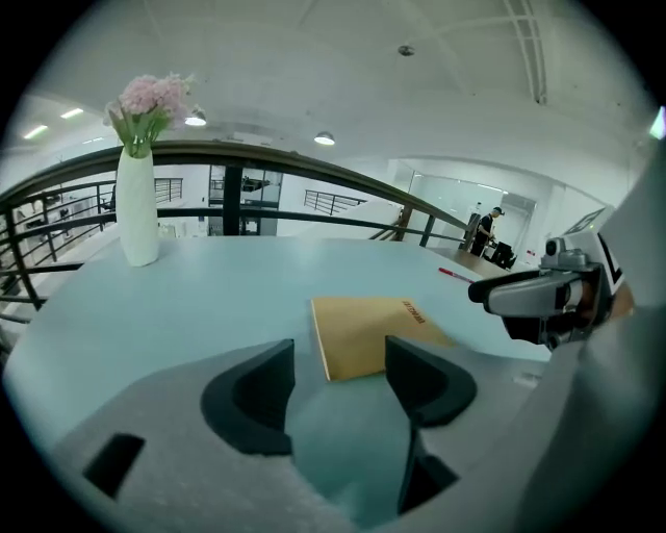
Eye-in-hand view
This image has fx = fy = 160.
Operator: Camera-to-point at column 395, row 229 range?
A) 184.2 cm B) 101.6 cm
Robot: B)
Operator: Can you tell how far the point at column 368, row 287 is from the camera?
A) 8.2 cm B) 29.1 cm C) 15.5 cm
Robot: B)
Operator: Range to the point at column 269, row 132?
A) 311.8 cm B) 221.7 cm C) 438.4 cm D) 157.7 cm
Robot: C)
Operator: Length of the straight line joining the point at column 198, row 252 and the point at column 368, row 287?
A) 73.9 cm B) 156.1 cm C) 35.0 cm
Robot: C)
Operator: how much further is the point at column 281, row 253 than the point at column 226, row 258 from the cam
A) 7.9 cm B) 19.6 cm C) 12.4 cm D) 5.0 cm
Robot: A)
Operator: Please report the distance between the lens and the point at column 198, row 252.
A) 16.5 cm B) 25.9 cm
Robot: B)
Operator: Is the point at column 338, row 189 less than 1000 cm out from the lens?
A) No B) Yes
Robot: B)
